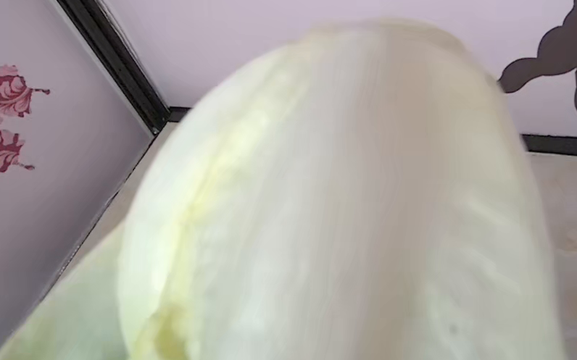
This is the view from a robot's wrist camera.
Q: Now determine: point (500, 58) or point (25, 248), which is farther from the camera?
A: point (25, 248)
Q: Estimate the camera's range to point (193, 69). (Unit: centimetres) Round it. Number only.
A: 67
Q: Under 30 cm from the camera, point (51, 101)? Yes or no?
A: No
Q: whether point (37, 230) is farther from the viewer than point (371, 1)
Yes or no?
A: Yes
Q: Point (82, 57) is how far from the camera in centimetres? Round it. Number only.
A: 67
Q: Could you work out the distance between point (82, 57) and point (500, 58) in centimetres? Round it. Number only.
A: 53
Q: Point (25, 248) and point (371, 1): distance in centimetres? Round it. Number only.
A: 51
